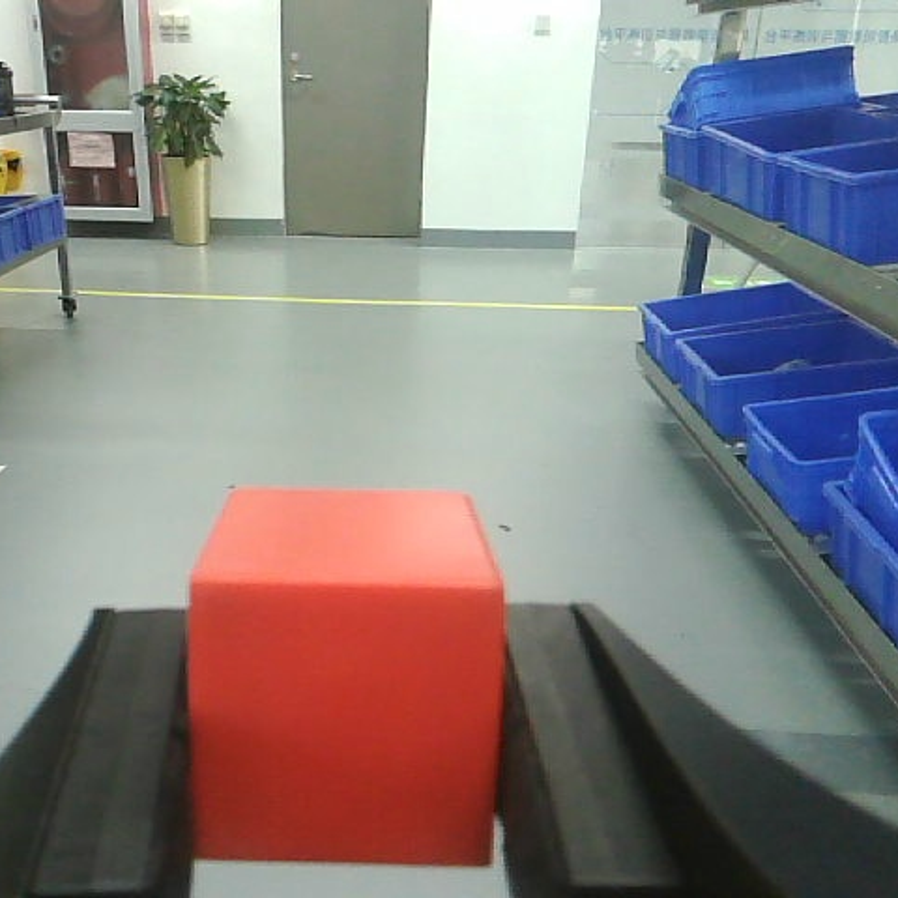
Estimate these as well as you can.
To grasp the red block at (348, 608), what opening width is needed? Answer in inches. Roughly 1.3 in.
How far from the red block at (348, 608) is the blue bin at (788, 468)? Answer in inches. Roughly 74.2 in.
